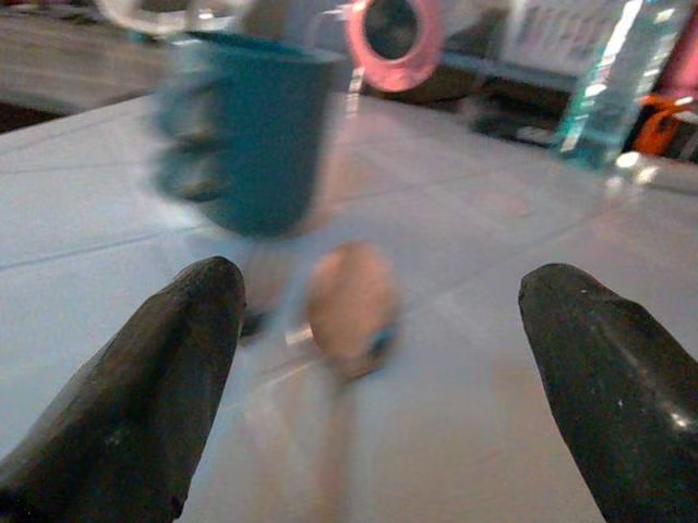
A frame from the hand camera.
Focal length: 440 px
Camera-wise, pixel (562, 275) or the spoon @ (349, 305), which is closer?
pixel (562, 275)
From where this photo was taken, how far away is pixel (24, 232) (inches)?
roughly 7.8 inches
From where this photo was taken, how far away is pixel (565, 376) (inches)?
roughly 3.1 inches
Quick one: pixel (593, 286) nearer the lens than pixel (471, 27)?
yes
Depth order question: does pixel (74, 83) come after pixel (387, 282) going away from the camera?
yes
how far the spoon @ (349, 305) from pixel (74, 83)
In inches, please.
roughly 16.9 inches
